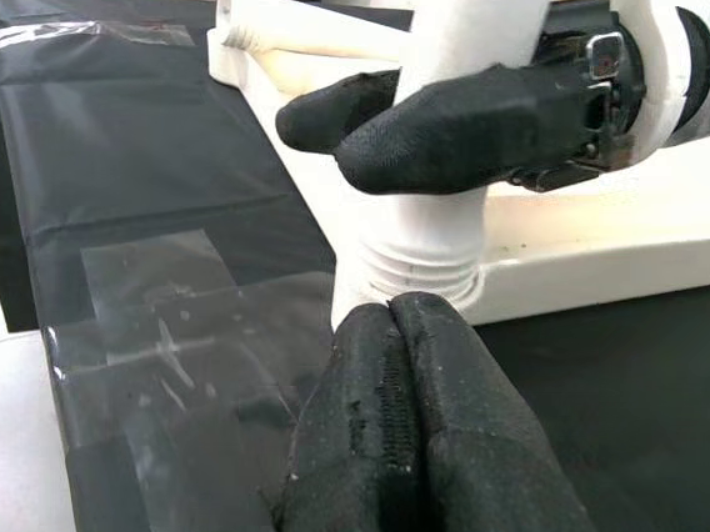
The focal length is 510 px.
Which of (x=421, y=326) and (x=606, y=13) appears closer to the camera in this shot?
(x=421, y=326)

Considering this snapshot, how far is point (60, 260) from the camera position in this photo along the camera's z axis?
0.214 m

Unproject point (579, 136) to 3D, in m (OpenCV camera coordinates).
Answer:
(0.062, -0.036, 0.140)

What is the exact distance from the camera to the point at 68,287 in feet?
0.660

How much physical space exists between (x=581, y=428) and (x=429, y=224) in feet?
0.330

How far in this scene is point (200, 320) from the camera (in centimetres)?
20.0

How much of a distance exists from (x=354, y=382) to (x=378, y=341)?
11 millimetres

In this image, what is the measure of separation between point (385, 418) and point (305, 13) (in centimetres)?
39.3

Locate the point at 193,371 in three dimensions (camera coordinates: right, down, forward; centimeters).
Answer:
(-5.6, 3.7, 17.9)

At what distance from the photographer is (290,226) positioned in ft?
0.864

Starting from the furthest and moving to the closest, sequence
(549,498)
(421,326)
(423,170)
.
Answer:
(423,170) > (421,326) > (549,498)

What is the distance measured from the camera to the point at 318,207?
26.1 cm

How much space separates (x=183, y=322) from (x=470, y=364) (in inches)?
6.02

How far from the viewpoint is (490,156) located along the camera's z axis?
12.7 cm

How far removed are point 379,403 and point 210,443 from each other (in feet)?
0.356

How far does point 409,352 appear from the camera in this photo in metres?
0.075

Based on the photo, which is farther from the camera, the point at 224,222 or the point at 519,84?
the point at 224,222

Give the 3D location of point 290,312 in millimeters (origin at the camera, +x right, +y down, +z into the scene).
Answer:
(-25, 19, 205)

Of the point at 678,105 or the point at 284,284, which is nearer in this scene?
the point at 678,105

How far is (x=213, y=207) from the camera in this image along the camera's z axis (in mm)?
270

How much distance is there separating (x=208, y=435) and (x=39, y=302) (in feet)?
0.293

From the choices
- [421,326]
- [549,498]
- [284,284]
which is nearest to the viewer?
[549,498]

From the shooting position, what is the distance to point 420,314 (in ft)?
0.271
